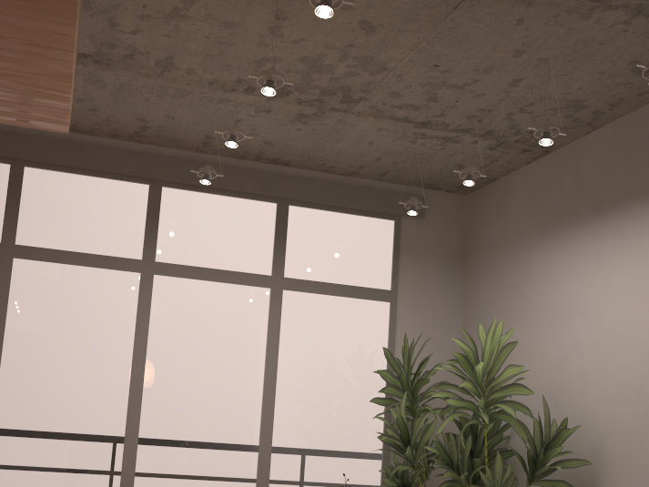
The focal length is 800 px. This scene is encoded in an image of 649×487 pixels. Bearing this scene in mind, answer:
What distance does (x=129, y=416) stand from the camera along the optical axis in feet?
18.8

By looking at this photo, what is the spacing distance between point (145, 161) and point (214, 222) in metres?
0.70

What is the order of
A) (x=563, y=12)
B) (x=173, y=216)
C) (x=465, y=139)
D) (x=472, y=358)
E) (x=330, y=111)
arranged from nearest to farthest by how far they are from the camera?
1. (x=563, y=12)
2. (x=472, y=358)
3. (x=330, y=111)
4. (x=465, y=139)
5. (x=173, y=216)

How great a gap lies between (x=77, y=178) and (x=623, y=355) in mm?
3955

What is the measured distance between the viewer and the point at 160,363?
590 cm

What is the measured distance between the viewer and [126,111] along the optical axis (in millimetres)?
5560

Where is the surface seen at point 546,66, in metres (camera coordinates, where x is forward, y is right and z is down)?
(4.61, 1.22, -0.97)

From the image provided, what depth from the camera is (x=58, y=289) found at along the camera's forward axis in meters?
5.76

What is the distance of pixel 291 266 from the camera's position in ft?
21.0

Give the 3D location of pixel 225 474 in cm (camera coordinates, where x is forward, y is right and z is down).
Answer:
(589, -74, 174)

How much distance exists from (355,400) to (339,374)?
239 mm

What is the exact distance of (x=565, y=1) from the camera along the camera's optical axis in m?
3.94

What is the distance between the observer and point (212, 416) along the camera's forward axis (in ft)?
19.5

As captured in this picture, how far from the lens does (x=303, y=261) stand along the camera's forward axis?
253 inches

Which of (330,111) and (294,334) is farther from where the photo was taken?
(294,334)

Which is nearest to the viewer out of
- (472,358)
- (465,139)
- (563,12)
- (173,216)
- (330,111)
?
(563,12)

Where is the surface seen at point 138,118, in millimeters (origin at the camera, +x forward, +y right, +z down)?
(5680, -1311, -878)

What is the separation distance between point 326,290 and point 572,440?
2.19 m

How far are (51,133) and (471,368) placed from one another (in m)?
3.49

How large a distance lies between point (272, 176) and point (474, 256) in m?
1.80

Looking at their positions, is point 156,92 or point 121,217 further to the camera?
point 121,217

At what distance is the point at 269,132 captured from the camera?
581 centimetres
